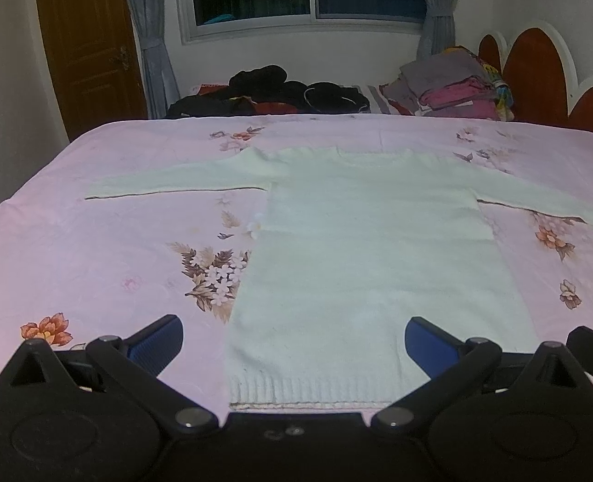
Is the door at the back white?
No, it's brown.

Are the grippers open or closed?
They look open.

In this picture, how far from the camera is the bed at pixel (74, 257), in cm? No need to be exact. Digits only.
46

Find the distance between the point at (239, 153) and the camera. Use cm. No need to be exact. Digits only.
69

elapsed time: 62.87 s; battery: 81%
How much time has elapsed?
The elapsed time is 62.87 s.

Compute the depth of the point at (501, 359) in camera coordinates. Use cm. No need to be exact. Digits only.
9

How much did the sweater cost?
Can't tell from the photo.

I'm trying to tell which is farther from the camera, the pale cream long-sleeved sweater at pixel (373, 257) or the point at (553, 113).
point at (553, 113)

